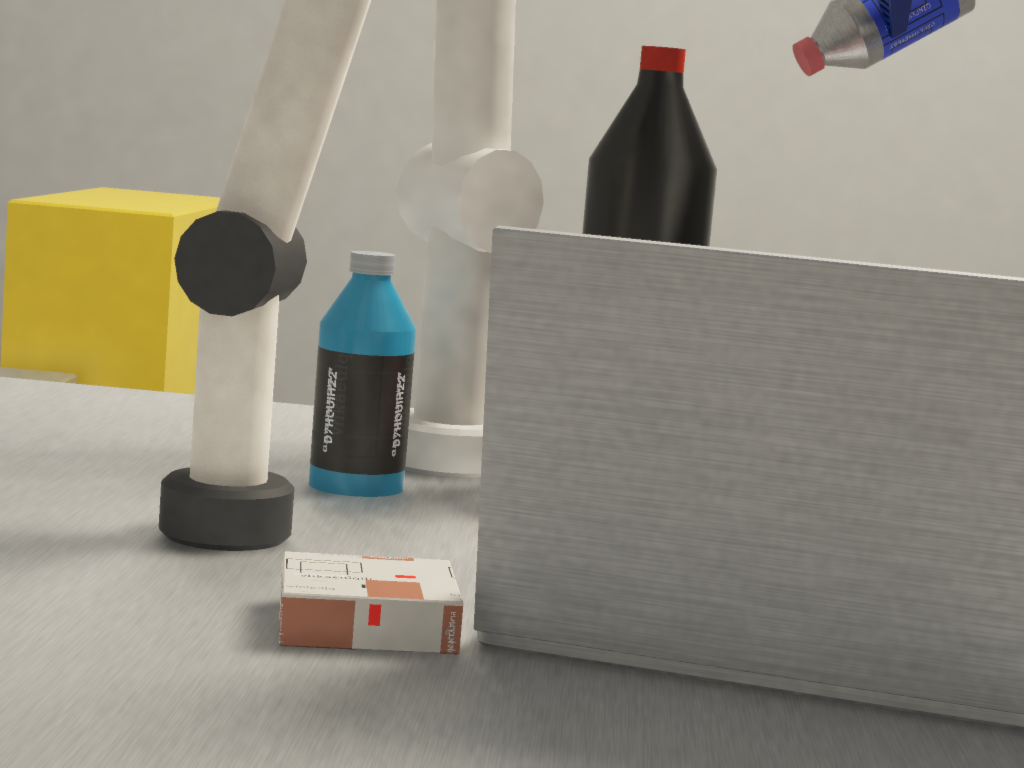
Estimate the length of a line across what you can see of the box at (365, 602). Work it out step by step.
Physical span ~ 8.8 cm
Opposite edges: (280, 598), (462, 608)
Span in the image = sqrt((462 - 280)**2 + (608 - 598)**2) = 182 px
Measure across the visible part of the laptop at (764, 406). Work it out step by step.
Physical span ~ 20.9 cm
Opposite edges: (737, 684), (780, 254)
Span in the image = sqrt((780 - 737)**2 + (684 - 254)**2) = 432 px
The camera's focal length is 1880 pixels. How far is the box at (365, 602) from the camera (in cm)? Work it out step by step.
Distance = focal length * physical span / span in the image = 1880 * 8.8 / 182 = 90.9 cm
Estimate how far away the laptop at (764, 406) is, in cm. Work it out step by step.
Distance = focal length * physical span / span in the image = 1880 * 20.9 / 432 = 91.0 cm
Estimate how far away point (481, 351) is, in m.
1.346
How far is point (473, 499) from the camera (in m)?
1.268
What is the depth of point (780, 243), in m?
4.525
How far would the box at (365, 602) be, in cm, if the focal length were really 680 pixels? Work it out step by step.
Distance = focal length * physical span / span in the image = 680 * 8.8 / 182 = 32.9 cm
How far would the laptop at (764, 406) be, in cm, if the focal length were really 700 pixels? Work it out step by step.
Distance = focal length * physical span / span in the image = 700 * 20.9 / 432 = 33.9 cm
